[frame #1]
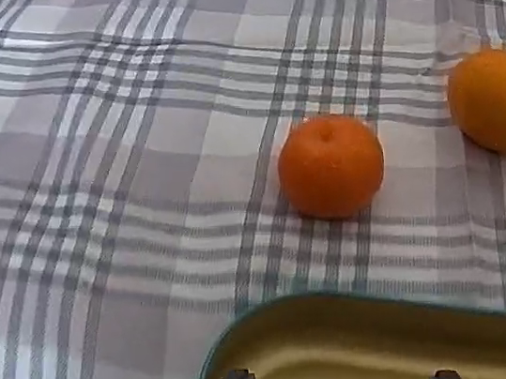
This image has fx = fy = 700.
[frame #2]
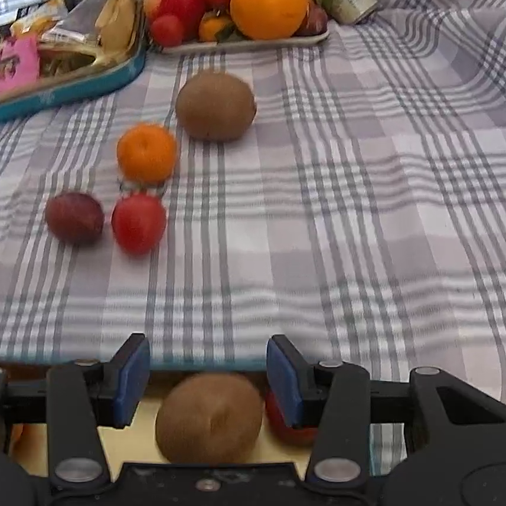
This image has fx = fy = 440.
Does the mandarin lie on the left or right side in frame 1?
right
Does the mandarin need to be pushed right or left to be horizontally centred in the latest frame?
right
